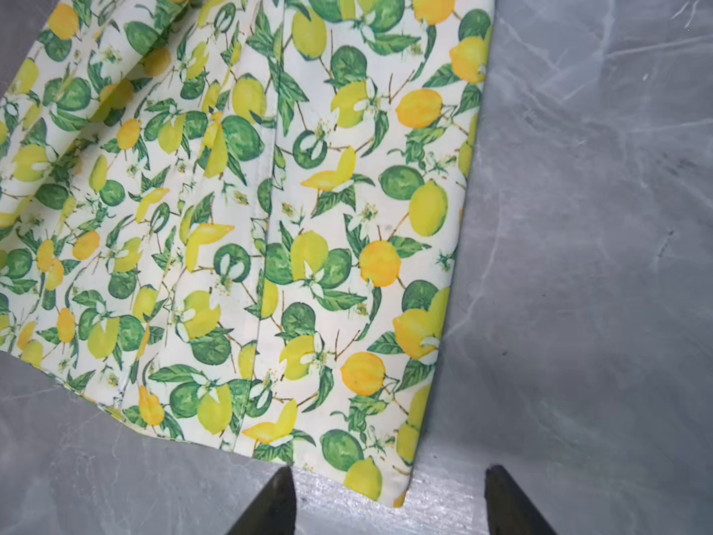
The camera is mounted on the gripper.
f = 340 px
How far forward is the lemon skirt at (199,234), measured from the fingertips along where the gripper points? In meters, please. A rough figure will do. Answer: 0.12
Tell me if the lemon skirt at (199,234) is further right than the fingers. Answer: No.
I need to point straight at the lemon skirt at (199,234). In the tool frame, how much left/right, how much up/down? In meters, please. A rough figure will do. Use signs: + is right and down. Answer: (-0.10, -0.03)
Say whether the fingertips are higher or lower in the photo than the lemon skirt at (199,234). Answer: Lower.
